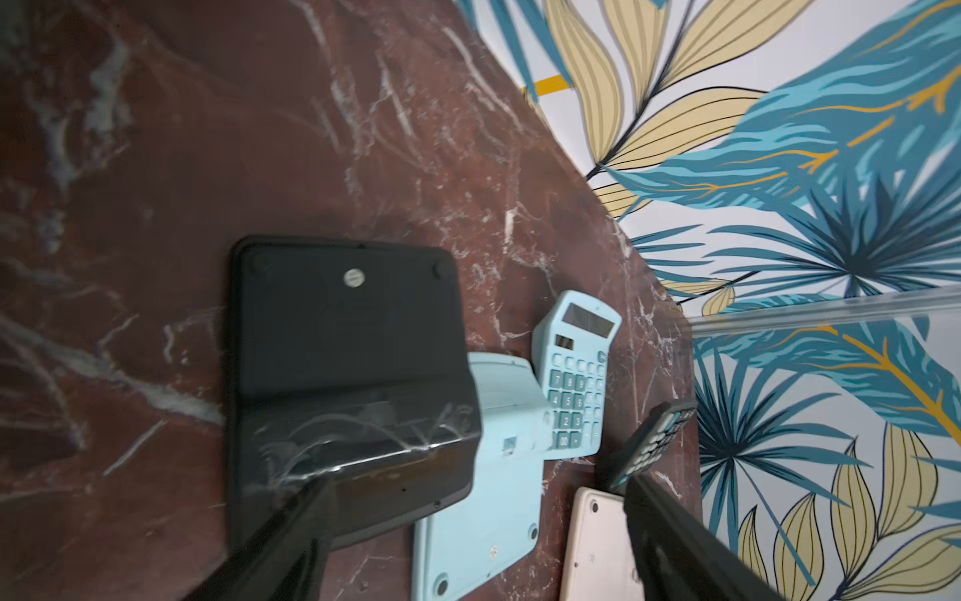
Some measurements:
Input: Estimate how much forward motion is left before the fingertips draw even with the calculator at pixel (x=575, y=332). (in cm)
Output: To be level with the calculator at pixel (x=575, y=332), the gripper must still advance 22.5 centimeters.
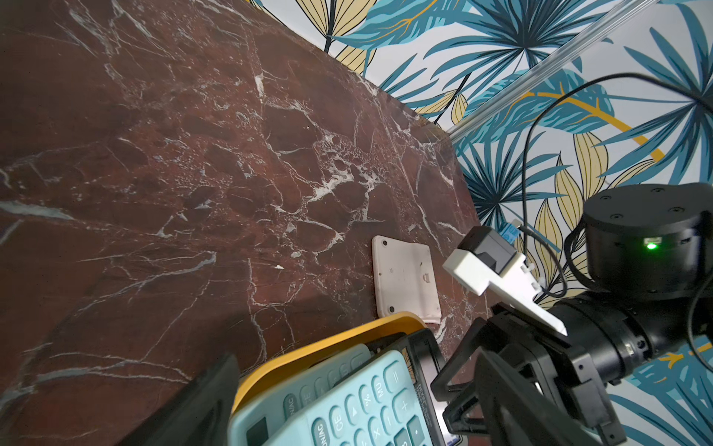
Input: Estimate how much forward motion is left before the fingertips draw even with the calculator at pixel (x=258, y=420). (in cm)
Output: To be level with the calculator at pixel (x=258, y=420), the gripper must still advance 2.8 centimeters.
